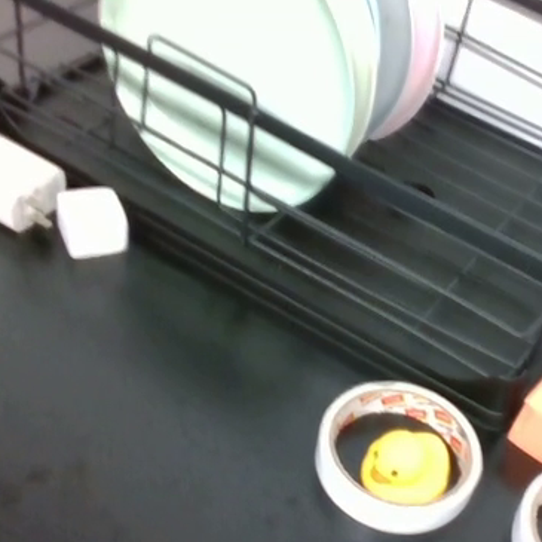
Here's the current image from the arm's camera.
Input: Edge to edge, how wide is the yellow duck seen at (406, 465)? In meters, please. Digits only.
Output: 0.048
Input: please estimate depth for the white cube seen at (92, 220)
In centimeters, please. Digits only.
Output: 56.9
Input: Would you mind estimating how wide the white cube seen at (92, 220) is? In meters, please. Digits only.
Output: 0.039
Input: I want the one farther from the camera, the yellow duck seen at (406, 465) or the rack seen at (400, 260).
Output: rack
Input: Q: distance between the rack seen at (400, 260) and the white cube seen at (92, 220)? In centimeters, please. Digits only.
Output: 20.6
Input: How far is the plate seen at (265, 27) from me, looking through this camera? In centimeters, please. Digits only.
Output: 57.8
